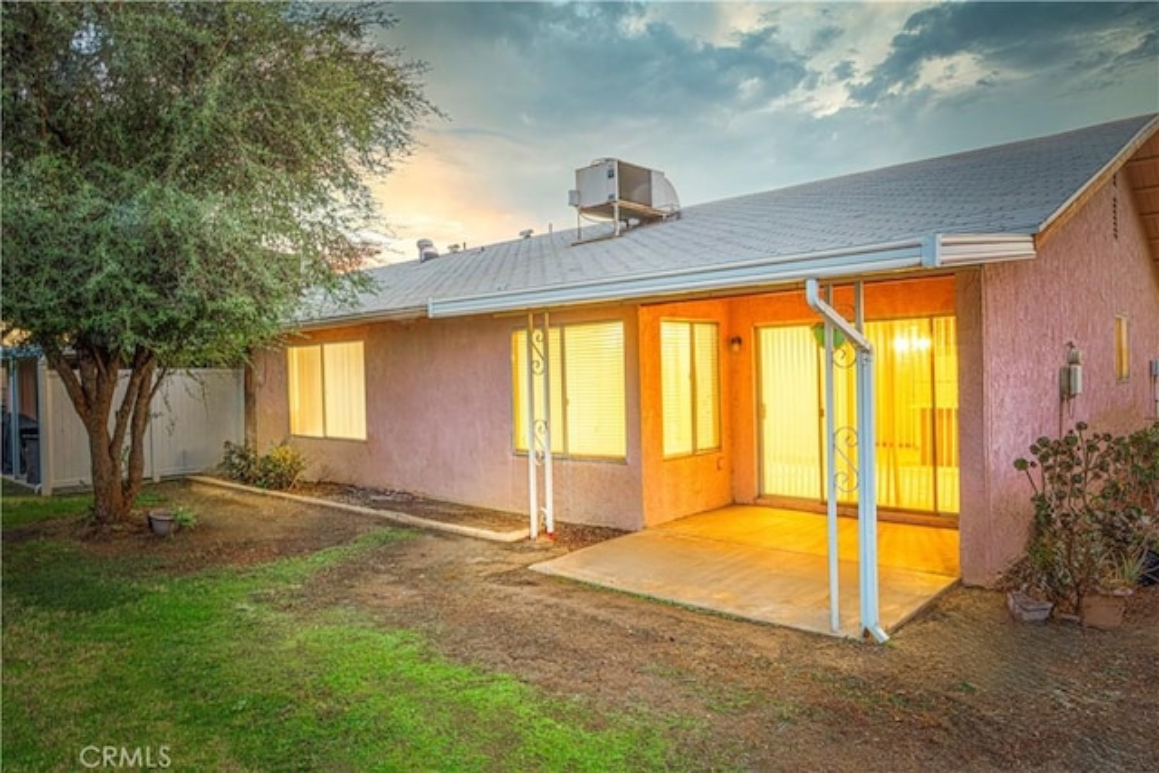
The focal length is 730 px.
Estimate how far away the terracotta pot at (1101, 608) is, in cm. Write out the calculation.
Opposite edges: (1081, 610), (1126, 610)
Real span ≈ 31.4 cm
Span in pixels = 1126 - 1081 = 45 px
Depth = focal length × real span / span in pixels = 730 × 31.4 / 45 = 509.4 cm
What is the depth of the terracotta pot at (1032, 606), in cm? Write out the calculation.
Opposite edges: (1006, 602), (1051, 614)
Real span ≈ 33.3 cm
Span in pixels = √((1051 - 1006)² + (614 - 602)²) = 47 px
Depth = focal length × real span / span in pixels = 730 × 33.3 / 47 = 517.2 cm
